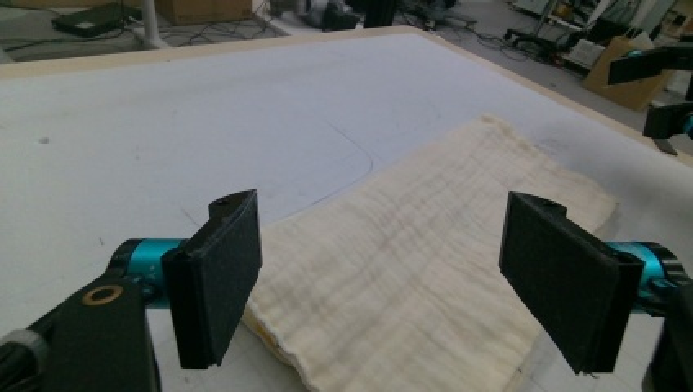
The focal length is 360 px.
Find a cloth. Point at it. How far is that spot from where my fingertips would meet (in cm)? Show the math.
Where the fingertips would meet: at (379, 215), depth ≈ 11.2 cm
Cloth: at (386, 306), depth ≈ 18.1 cm
Ahead = object depth − fingertip depth = 18.1 − 11.2 = 6.9 cm
Right of the fingertips ≈ 1.0 cm
Down from the fingertips ≈ 5.1 cm
Distance = √(ahead² + right² + down²) = √(6.9² + 1.0² + 5.1²) = 8.6 cm
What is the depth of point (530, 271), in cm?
8.5
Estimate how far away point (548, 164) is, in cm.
32.4
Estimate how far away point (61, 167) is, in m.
0.211
